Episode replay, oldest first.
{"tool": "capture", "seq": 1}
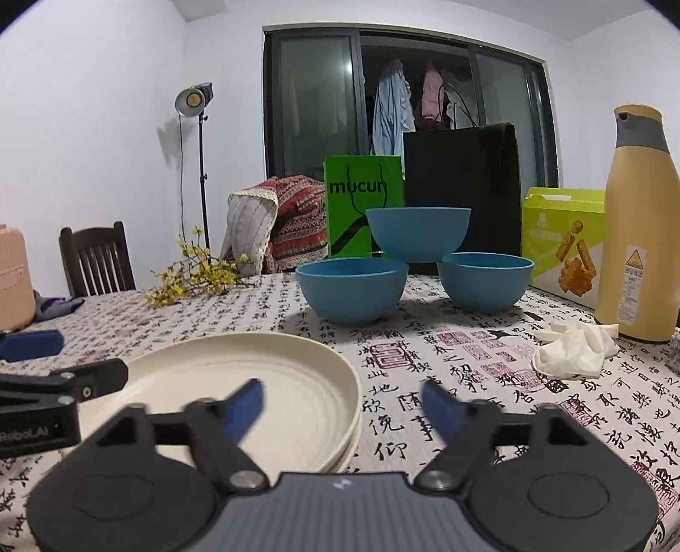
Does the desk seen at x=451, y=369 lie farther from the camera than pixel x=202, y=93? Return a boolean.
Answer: false
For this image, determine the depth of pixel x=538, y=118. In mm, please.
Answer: Approximately 2197 mm.
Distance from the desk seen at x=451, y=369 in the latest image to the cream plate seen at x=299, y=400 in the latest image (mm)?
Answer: Just about 155 mm.
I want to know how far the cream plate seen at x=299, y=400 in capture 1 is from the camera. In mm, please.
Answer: That's 207 mm.
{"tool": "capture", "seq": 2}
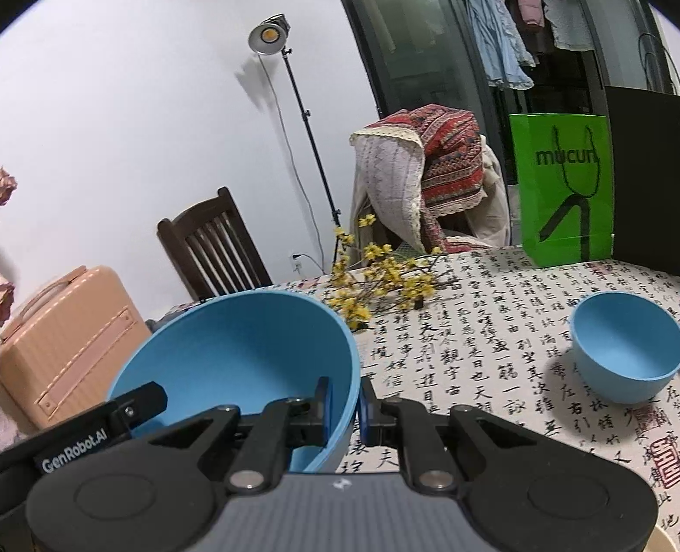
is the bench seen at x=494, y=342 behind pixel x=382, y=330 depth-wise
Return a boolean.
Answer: false
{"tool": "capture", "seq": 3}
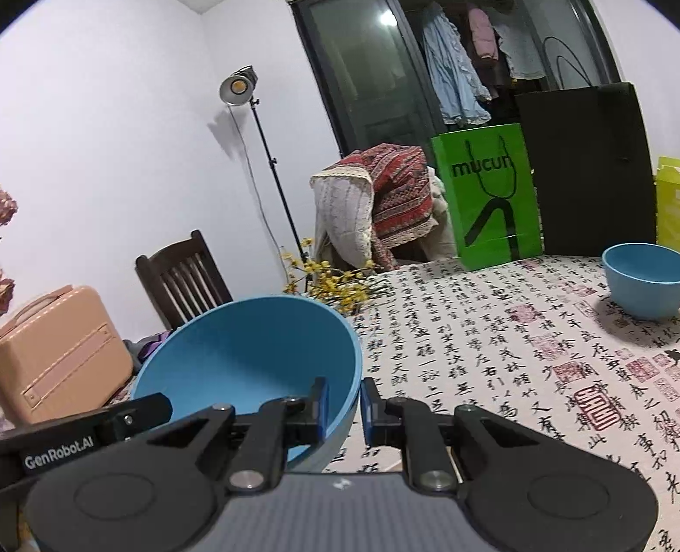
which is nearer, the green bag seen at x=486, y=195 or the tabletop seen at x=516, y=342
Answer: Pretty sure it's the tabletop.
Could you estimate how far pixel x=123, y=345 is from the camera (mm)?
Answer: 596 mm or so.
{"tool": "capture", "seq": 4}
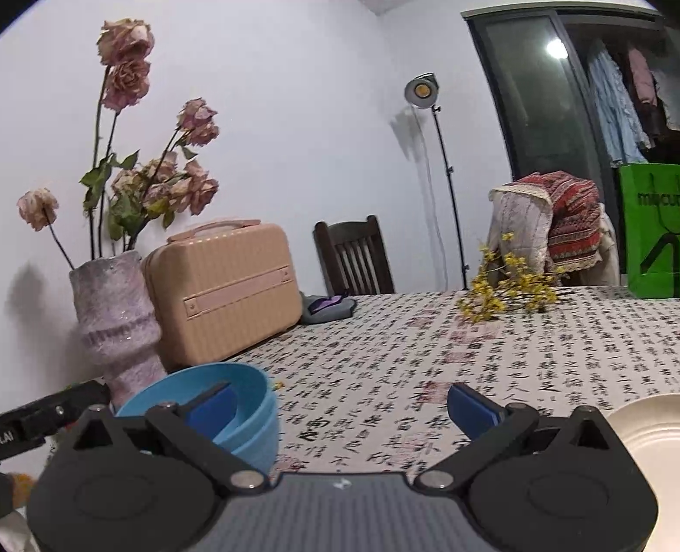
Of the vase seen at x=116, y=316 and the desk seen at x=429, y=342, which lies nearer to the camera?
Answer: The vase is nearer.
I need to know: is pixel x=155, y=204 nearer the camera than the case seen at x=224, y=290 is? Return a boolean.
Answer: true
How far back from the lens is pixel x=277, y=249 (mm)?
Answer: 698 mm.
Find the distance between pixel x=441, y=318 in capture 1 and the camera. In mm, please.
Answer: 428 mm from the camera.
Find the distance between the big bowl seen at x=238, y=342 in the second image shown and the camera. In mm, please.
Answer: Somewhere near 207 mm.
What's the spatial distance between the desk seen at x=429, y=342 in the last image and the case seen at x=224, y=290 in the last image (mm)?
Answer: I'd say 380 mm.
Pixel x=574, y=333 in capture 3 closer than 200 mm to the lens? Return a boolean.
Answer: false
